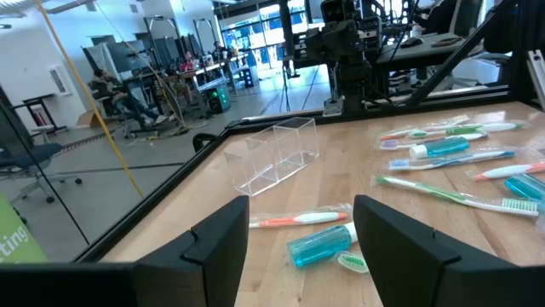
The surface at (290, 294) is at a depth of 1 ft.
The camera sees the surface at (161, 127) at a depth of 15 ft.
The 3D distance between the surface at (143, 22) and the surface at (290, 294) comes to 19 ft.
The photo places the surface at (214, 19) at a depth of 16 ft.
